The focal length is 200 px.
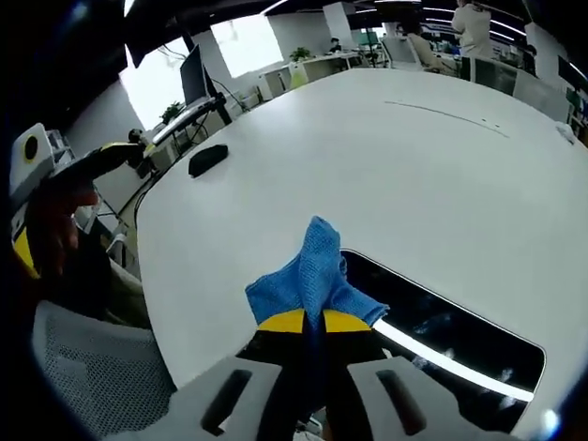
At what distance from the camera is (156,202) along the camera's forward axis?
38.5 cm

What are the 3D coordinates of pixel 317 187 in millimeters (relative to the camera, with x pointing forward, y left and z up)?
(224, -27, 39)

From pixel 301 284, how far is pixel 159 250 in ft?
0.840

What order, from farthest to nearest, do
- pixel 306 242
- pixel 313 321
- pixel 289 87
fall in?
pixel 289 87, pixel 306 242, pixel 313 321

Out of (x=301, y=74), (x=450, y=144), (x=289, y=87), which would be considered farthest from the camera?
(x=289, y=87)

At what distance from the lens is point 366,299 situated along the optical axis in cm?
10.7

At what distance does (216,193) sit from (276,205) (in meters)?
0.125

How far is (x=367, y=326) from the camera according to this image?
0.079 metres

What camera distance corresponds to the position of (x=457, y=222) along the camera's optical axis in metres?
0.134

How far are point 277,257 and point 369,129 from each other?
25.9cm

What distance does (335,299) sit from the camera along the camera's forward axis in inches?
4.22

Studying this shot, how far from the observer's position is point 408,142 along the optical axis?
0.764ft

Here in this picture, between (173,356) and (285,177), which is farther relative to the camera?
(285,177)

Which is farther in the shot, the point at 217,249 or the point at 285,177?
the point at 285,177

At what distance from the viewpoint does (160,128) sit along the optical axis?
75.94 inches

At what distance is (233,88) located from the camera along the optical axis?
3.635m

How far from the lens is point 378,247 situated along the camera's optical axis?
5.92 inches

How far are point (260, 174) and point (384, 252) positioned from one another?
20.7 centimetres

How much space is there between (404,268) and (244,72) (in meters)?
5.026

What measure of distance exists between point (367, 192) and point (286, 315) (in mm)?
150

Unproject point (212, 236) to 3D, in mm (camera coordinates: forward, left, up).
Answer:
(225, 100, -20)

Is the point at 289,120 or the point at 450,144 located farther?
the point at 289,120

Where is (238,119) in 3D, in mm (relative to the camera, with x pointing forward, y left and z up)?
(624, 202, 363)
